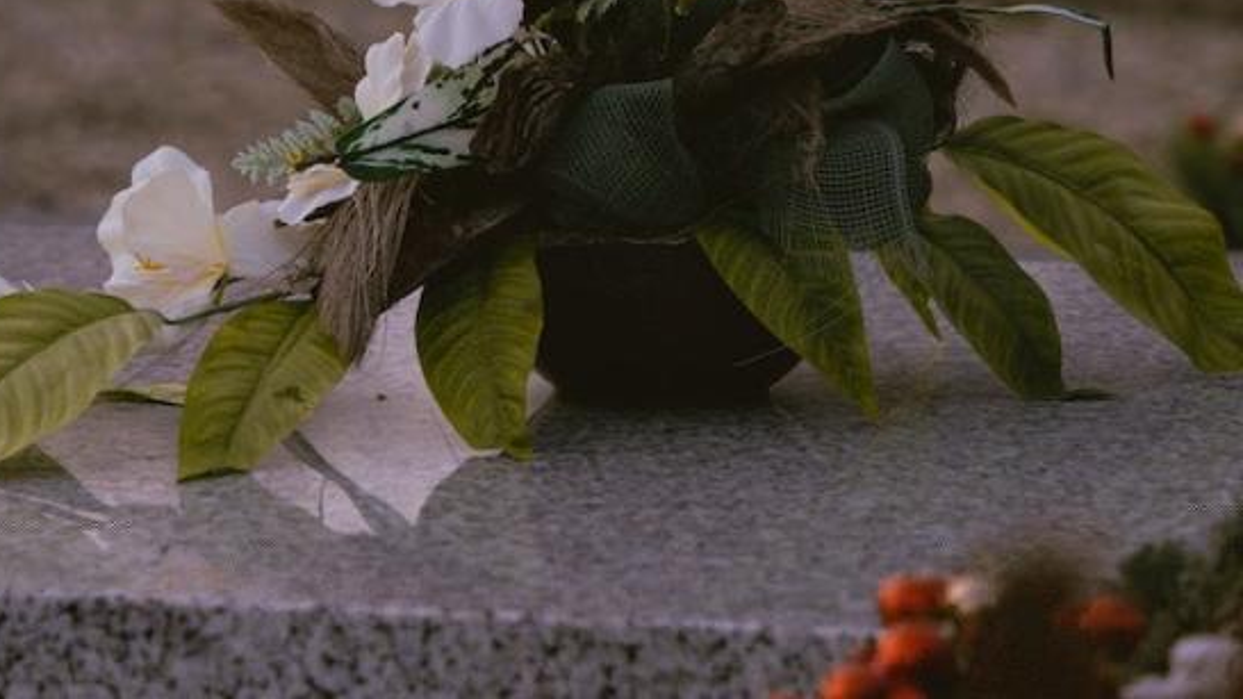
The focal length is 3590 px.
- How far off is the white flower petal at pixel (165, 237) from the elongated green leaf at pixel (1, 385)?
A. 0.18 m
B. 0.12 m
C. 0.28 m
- B
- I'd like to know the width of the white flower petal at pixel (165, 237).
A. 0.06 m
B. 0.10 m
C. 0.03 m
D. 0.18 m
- A
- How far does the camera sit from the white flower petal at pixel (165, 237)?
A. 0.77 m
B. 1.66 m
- B
